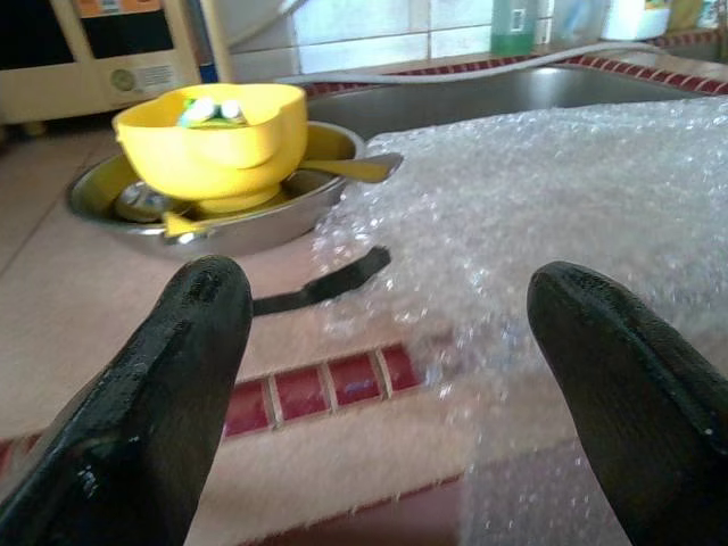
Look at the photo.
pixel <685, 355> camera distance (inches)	2.6
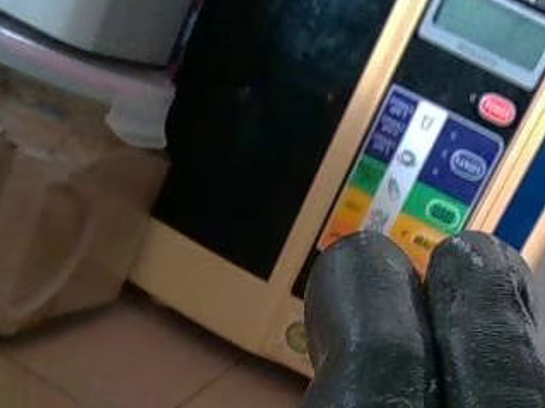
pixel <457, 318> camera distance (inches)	3.0
